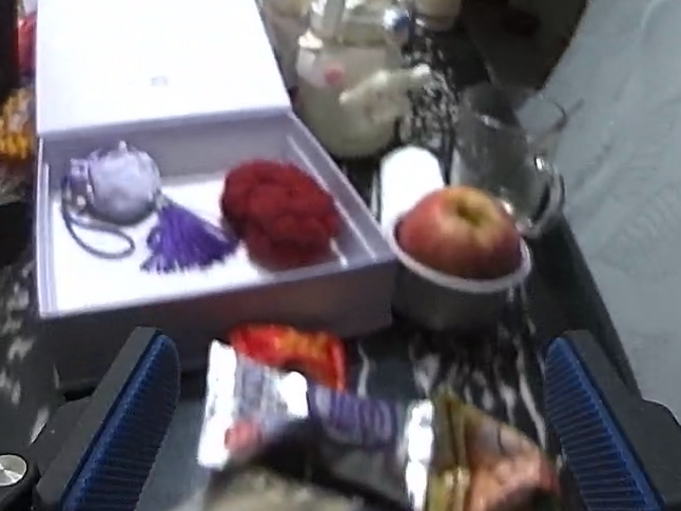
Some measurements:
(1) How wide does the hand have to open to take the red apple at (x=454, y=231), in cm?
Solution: Best guess: 7.7 centimetres.
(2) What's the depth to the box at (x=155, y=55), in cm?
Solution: Depth: 56.8 centimetres.
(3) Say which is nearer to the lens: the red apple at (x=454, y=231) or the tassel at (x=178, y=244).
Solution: The red apple is closer.
